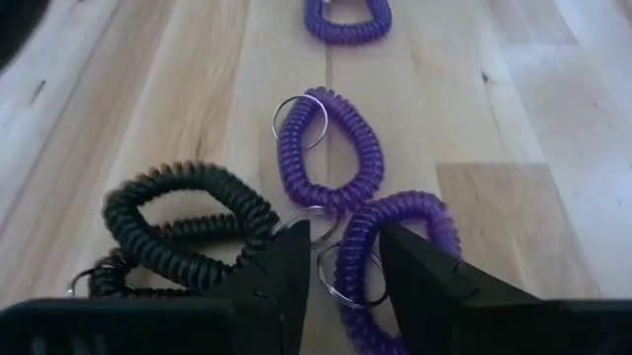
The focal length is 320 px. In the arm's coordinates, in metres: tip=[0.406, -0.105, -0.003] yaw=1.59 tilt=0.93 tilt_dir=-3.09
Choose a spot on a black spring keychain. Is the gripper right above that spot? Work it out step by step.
Black spring keychain: at (183, 227)
Where the gripper would land: (347, 236)
Gap right in the picture ≈ -0.056 m
Gap up in the picture ≈ 0.002 m
Picture right, in the arm's axes = (cos(yaw), sin(yaw)) = (cos(1.59), sin(1.59)) = (-0.019, 1.000)
Picture up, in the arm's axes = (-sin(yaw), cos(yaw)) = (-1.000, -0.019)
Move = gap right × picture right + gap up × picture up = -0.056 × (-0.019, 1.000) + 0.002 × (-1.000, -0.019) = (-0.001, -0.056) m
New position = tip + move = (0.406, -0.105) + (-0.001, -0.056) = (0.405, -0.161) m
Distance to move = √((-0.001)² + (-0.056)²) = 0.056 m
Lined up (within 0.02 m)? 0.056 ≥ 0.02, so no
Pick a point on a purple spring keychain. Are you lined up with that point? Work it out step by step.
Purple spring keychain: at (356, 244)
Where the gripper would land: (347, 236)
Gap right in the picture ≈ 0.002 m
Gap up in the picture ≈ -0.004 m
Picture right, in the arm's axes = (cos(yaw), sin(yaw)) = (cos(1.59), sin(1.59)) = (-0.019, 1.000)
Picture up, in the arm's axes = (-sin(yaw), cos(yaw)) = (-1.000, -0.019)
Move = gap right × picture right + gap up × picture up = 0.002 × (-0.019, 1.000) + (-0.004) × (-1.000, -0.019) = (0.004, 0.002) m
New position = tip + move = (0.406, -0.105) + (0.004, 0.002) = (0.410, -0.103) m
Distance to move = √(0.004² + 0.002²) = 0.004 m
Lined up (within 0.02 m)? 0.004 < 0.02, so yes
